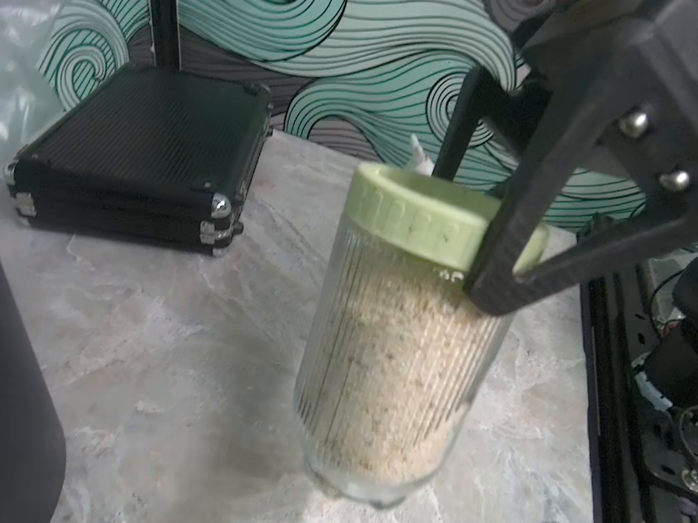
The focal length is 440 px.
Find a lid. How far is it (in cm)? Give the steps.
Position in the image: (417, 211)
Endpoints: (351, 186), (482, 237)
Apparent span = √((482 - 351)² + (237 - 186)²) = 141 px
Real span ≈ 4.9 cm
Distance from the camera = focal length · real span / apparent span = 440 · 4.9 / 141 = 15.3 cm
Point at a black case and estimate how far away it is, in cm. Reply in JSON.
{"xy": [142, 167], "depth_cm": 43.6}
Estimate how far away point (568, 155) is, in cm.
12.0
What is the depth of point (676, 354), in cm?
37.1
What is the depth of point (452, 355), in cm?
15.7
